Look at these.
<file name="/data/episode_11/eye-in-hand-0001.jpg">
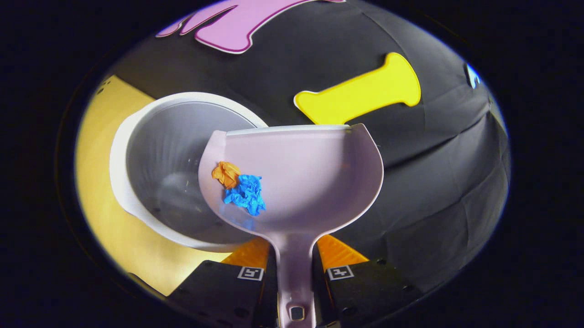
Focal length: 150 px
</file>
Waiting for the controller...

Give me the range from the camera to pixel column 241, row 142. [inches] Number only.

7

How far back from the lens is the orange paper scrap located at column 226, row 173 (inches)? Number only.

6

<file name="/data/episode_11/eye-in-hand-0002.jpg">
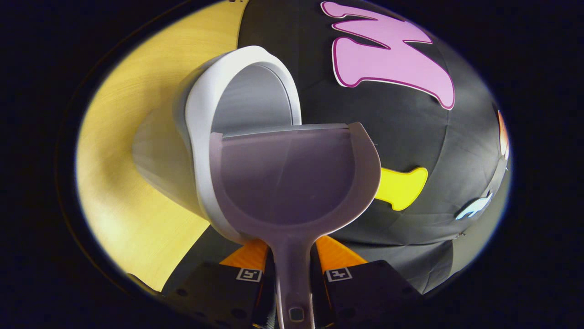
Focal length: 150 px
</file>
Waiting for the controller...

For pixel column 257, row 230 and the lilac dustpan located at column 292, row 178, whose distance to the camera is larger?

lilac dustpan located at column 292, row 178

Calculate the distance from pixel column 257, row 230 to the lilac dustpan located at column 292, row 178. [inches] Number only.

3

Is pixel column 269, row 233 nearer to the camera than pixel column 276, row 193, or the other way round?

pixel column 269, row 233

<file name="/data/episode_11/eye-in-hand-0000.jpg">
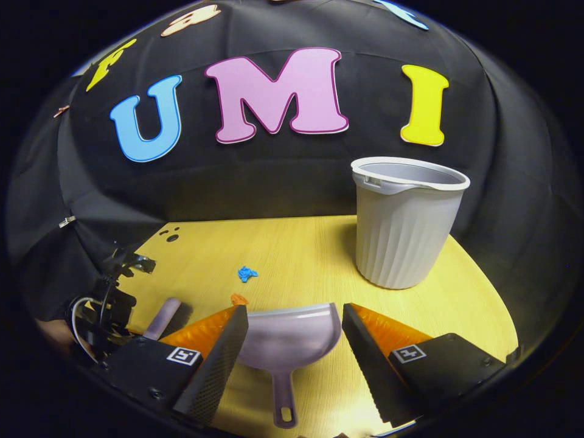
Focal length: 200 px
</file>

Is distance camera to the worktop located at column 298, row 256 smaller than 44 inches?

Yes

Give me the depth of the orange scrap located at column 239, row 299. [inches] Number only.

13

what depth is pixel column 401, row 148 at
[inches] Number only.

19

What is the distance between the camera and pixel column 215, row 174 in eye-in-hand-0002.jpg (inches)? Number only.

6

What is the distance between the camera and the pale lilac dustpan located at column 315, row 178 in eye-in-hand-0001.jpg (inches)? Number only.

7

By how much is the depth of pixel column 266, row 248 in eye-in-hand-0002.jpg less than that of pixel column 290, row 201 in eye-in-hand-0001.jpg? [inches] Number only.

2

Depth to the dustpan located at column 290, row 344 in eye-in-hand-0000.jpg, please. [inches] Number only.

10

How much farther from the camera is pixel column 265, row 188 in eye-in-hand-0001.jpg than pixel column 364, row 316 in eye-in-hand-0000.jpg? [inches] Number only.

2

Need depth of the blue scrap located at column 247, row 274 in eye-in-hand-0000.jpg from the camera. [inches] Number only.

16

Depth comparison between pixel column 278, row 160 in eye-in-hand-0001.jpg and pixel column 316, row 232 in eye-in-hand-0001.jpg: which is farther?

pixel column 278, row 160 in eye-in-hand-0001.jpg

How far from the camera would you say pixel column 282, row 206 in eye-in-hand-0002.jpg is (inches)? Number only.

6

